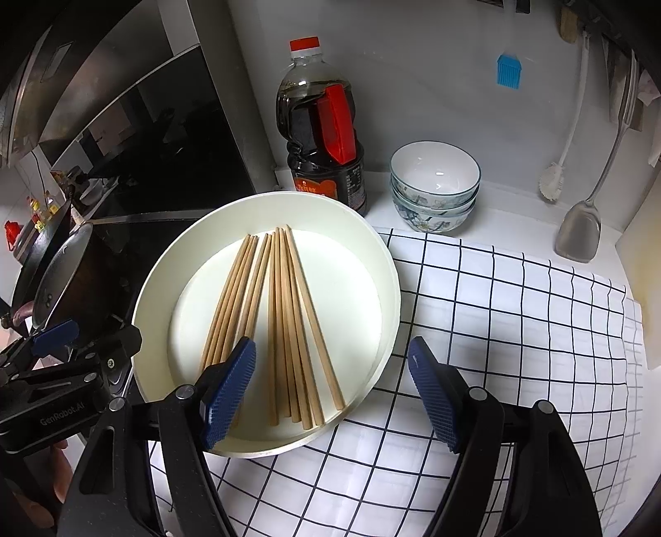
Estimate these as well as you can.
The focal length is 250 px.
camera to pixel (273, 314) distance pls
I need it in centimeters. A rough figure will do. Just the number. 27
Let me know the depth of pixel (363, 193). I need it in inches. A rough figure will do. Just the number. 13
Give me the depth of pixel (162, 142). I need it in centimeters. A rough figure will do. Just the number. 30
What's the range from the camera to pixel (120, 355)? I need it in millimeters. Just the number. 103
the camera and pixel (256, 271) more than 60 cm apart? no
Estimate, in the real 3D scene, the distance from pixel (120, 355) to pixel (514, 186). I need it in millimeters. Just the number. 504
